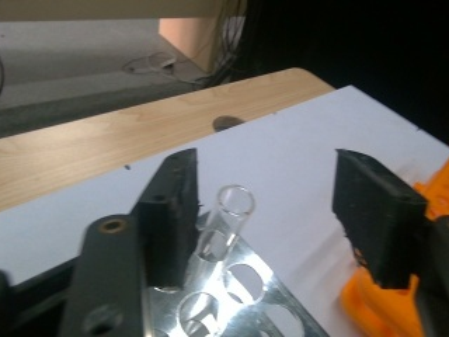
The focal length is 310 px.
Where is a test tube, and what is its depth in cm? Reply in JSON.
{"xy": [232, 211], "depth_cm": 11.7}
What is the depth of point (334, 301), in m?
0.219
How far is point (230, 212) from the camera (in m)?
0.115
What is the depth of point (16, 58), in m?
1.521
